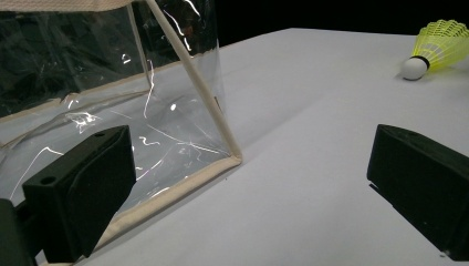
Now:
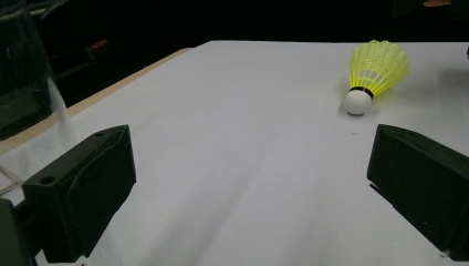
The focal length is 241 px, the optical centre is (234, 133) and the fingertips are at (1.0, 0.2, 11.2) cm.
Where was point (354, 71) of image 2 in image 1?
[417, 44]
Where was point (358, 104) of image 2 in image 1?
[414, 70]
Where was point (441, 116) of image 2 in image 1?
out of view
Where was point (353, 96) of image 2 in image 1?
[410, 63]
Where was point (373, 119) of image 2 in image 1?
[425, 84]
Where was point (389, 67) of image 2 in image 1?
[451, 42]
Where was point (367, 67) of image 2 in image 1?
[430, 40]
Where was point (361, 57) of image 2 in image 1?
[426, 32]
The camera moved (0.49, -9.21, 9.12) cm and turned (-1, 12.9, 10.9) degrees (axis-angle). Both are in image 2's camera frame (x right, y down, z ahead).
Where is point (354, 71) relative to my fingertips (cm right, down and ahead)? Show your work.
Match in image 1: (417, 44)
Lens distortion: small
With the camera's turn undone = (417, 44) rotated by (1, -12.9, -10.9) degrees = (327, 26)
Parallax in y = 26 - 71 = -45 px
Pixels from centre = 26 - 133 = -107 px
Depth = (focal length × move down - pixels from centre × move ahead) / parallax = (241 × (-9.21) - (-107) × 9.12) / (-45) = (-2219.61 - (-975.84)) / (-45) = -1243.77 / (-45) = 27.6 cm
Right of the camera = (x - centre x) × depth / focal length = (354 - 234) × 27.6 / 241 = 13.7 cm
Down from the camera = (y - centre y) × depth / focal length = (71 - 133) × 27.6 / 241 = -7.1 cm
From the fingertips = (right, down, depth) - fingertips = (13.7, -7.1, 27.6) - (1.0, 0.2, 11.2) = (12.7, -7.3, 16.4) cm
If I closed now, would that point be between the fingertips? no
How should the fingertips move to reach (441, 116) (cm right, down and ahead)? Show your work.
Match in image 1: out of view, so can't triangulate
Estimated depth ≈ 24.5 cm
Right of the camera ≈ 21.3 cm
Down from the camera ≈ -1.7 cm
From the fingertips = (right, down, depth) - fingertips = (21.3, -1.7, 24.5) - (1.0, 0.2, 11.2) = (20.3, -1.9, 13.3) cm
If I closed now, would that point be between the fingertips? no
